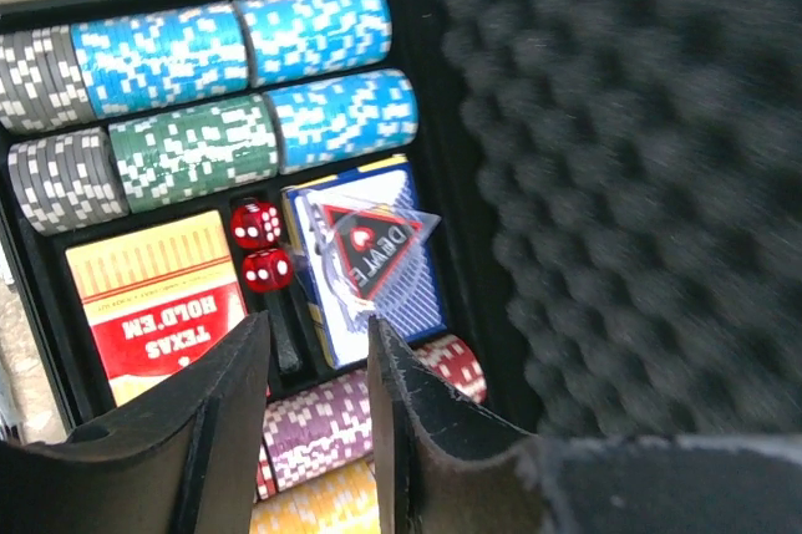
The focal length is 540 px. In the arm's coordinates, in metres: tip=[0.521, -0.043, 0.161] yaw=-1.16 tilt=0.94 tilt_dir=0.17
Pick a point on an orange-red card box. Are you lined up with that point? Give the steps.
Orange-red card box: at (158, 303)
Where the gripper would land, going straight down: (247, 302)
Offset right in the image ≈ -0.041 m
Offset up in the image ≈ 0.001 m
Image right, in the arm's axes = (cos(yaw), sin(yaw)) = (cos(-1.16), sin(-1.16)) = (0.399, -0.917)
Image up, in the arm's axes = (-sin(yaw), cos(yaw)) = (0.917, 0.399)
Move = offset right × image right + offset up × image up = -0.041 × (0.399, -0.917) + 0.001 × (0.917, 0.399) = (-0.015, 0.038) m
Target = tip + move = (0.521, -0.043) + (-0.015, 0.038) = (0.506, -0.005) m
Distance to move = √((-0.015)² + 0.038²) = 0.041 m
Lined up (within 0.02 m)? 0.041 ≥ 0.02, so no
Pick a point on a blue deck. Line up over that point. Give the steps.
Blue deck: at (410, 298)
Where the gripper would land, going straight down: (247, 302)
Offset right in the image ≈ 0.081 m
Offset up in the image ≈ 0.003 m
Image right, in the arm's axes = (cos(yaw), sin(yaw)) = (cos(-1.16), sin(-1.16)) = (0.399, -0.917)
Image up, in the arm's axes = (-sin(yaw), cos(yaw)) = (0.917, 0.399)
Move = offset right × image right + offset up × image up = 0.081 × (0.399, -0.917) + 0.003 × (0.917, 0.399) = (0.035, -0.073) m
Target = tip + move = (0.521, -0.043) + (0.035, -0.073) = (0.556, -0.116) m
Distance to move = √(0.035² + (-0.073)²) = 0.081 m
Lined up before moving (within 0.02 m)? 0.081 ≥ 0.02, so no
